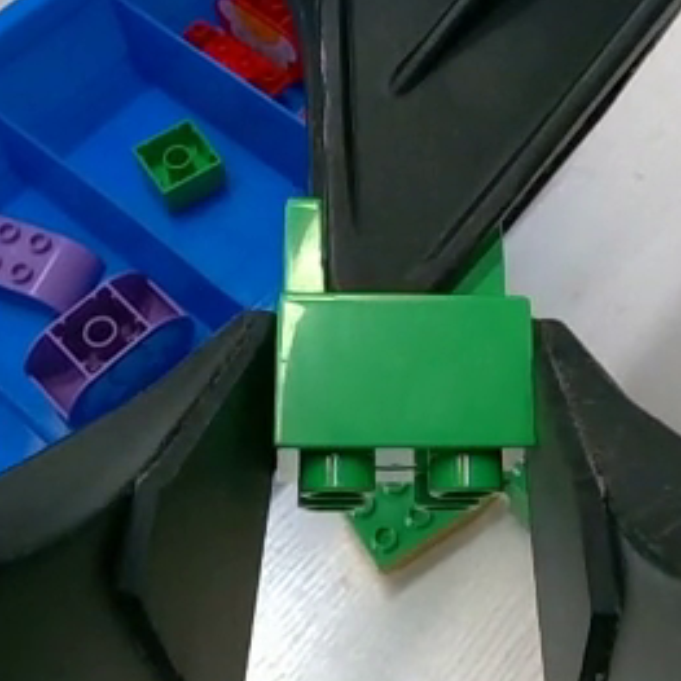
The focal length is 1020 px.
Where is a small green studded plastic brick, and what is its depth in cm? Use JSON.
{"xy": [179, 159], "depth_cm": 49.1}
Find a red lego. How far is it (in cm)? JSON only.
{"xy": [270, 73], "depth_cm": 51.1}
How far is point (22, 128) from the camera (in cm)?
47.9
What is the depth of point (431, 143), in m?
0.147
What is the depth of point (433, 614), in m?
0.403
